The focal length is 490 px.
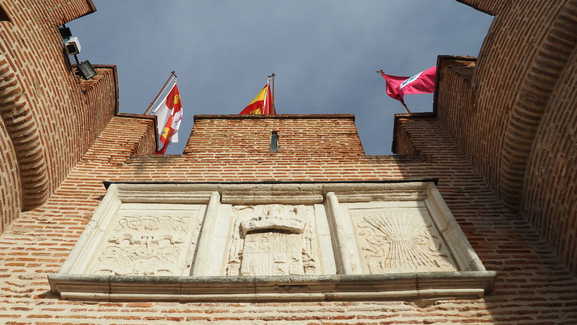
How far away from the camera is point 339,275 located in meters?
4.09

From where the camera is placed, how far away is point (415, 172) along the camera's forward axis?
20.9 ft

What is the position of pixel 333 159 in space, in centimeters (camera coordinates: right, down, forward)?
(60, -4, 662)

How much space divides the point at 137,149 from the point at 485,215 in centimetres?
496

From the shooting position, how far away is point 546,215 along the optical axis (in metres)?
4.89

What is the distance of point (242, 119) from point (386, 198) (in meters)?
3.22

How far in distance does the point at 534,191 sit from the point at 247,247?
9.92 ft

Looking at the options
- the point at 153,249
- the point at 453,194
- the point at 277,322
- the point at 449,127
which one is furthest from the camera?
the point at 449,127

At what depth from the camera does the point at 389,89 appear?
34.2 ft

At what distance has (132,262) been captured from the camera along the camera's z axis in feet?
14.9

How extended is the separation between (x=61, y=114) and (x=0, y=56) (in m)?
1.18

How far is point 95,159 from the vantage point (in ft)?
21.6

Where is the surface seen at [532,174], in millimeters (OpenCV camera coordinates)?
(2567, 130, 5184)

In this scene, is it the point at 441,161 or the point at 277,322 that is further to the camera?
the point at 441,161

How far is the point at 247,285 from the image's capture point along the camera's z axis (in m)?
4.07

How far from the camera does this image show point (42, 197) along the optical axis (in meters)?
5.41

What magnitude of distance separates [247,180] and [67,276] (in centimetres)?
240

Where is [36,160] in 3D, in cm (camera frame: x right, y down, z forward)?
(-269, -2, 526)

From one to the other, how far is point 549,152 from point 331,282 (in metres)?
2.60

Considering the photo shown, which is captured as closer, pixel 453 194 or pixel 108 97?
pixel 453 194

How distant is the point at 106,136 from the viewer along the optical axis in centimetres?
736

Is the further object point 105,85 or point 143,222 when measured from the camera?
point 105,85

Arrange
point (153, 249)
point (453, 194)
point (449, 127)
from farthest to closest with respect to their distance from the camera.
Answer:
point (449, 127)
point (453, 194)
point (153, 249)
